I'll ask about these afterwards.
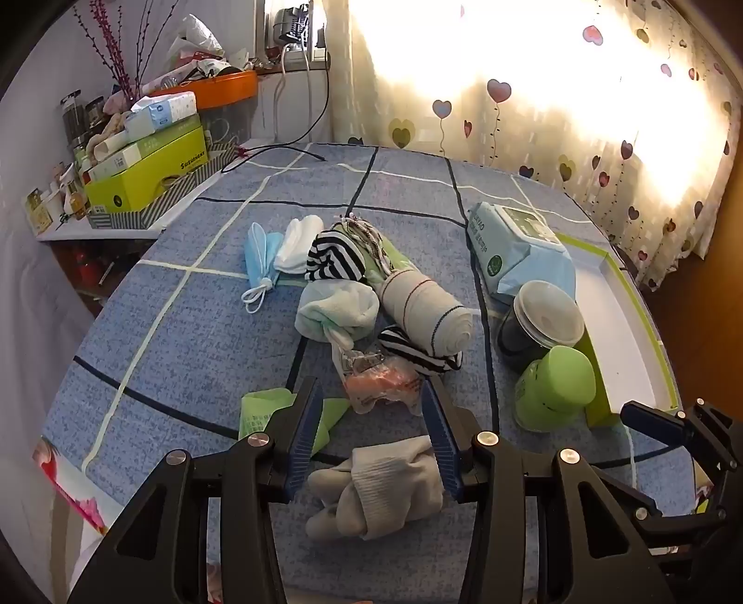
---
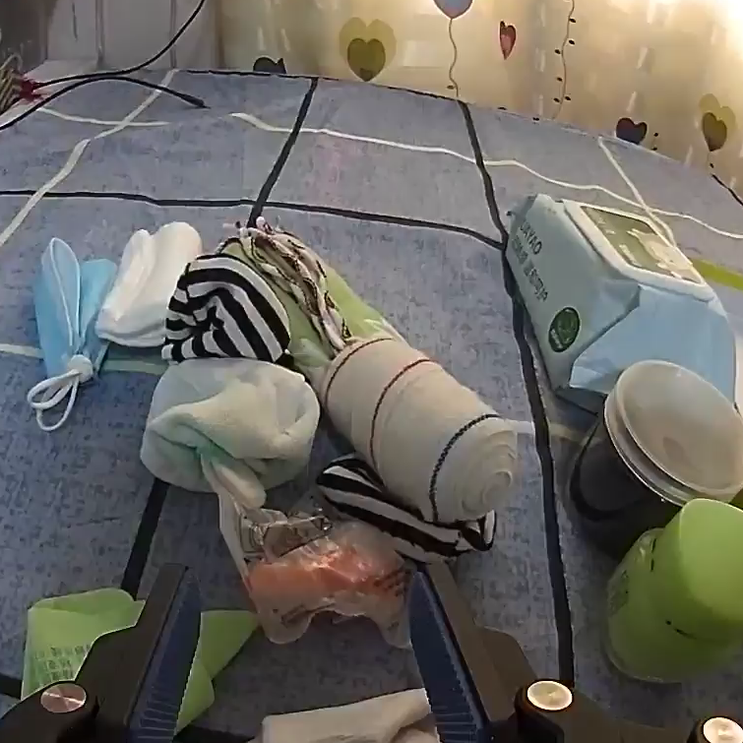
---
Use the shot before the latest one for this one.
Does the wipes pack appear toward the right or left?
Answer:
Right
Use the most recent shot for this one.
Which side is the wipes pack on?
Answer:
Right
